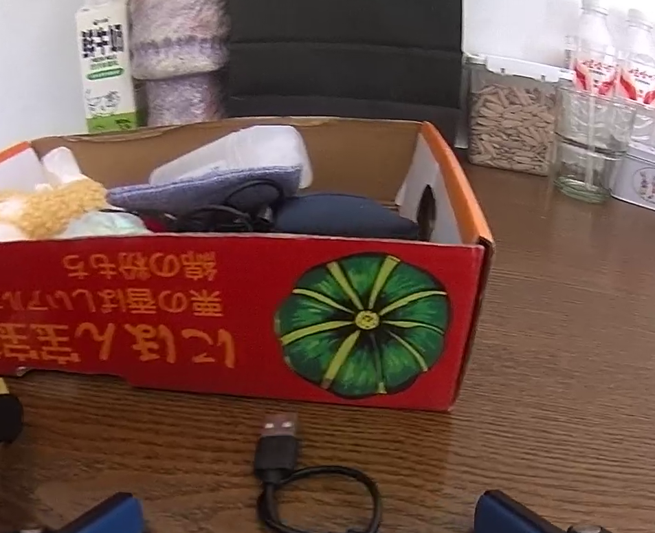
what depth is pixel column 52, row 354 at 7.5 inches
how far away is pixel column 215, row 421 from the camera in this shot 7.2 inches
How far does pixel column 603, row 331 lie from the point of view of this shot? 9.7 inches
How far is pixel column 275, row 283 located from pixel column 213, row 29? 19.6 inches
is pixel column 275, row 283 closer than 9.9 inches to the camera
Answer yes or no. yes
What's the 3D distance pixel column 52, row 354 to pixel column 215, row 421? 3.1 inches
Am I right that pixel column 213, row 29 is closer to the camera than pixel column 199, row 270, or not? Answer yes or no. no
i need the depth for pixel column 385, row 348 6.9 inches
